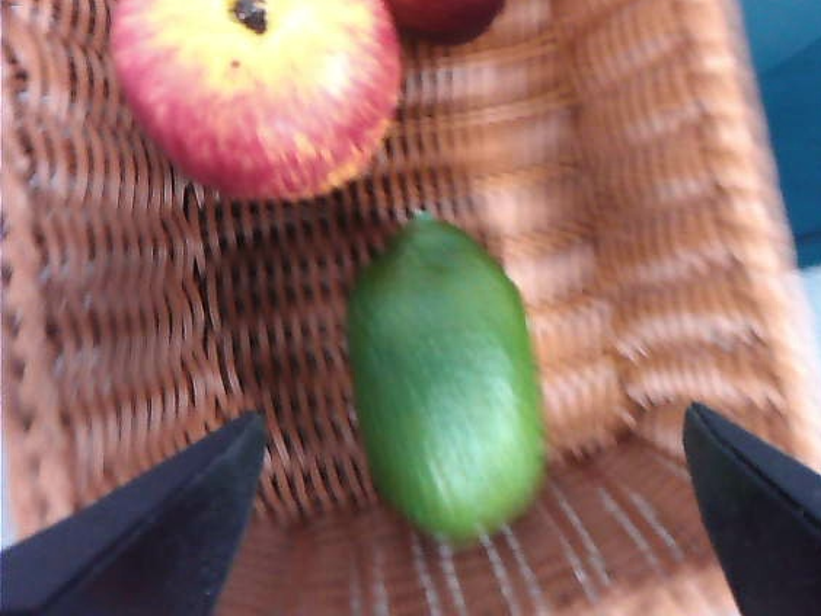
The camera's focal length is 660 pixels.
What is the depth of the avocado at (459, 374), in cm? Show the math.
Real size ≈ 4.8 cm
Endpoints: (354, 392), (535, 362)
Size in pixels = sqrt((535 - 354)^2 + (392 - 362)^2) = 183 px
Distance = focal length * real size / size in pixels = 660 * 4.8 / 183 = 17.3 cm
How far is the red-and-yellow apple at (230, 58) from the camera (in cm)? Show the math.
Real size ≈ 6.8 cm
Endpoints: (112, 58), (401, 58)
Size in pixels = 401 - 112 = 289 px
Distance = focal length * real size / size in pixels = 660 * 6.8 / 289 = 15.5 cm
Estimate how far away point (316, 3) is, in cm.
15.5
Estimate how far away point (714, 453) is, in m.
0.106
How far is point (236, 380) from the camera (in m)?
0.212
